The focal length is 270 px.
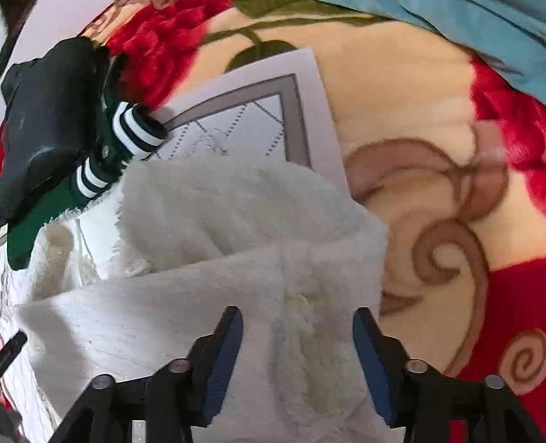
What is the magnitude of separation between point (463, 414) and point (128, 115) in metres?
0.322

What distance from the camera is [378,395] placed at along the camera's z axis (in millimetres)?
69

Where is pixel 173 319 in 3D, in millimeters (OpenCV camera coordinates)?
(-61, 57, 150)

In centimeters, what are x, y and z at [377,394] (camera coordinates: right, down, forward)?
(3.2, 5.5, 7.0)

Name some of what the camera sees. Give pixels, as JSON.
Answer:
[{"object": "sweater", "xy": [227, 252]}, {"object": "red floral blanket", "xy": [544, 297]}]

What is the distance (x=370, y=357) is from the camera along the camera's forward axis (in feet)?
0.273

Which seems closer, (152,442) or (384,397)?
(152,442)

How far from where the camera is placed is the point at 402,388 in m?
0.063

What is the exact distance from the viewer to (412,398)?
0.059 m

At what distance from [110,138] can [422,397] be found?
1.035ft

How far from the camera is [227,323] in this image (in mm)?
102

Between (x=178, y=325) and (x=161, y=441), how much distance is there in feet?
0.359

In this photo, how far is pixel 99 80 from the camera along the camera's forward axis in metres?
0.263

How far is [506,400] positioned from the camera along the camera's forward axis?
0.145ft

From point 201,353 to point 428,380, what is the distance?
74 mm

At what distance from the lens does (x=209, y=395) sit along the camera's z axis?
0.069 meters
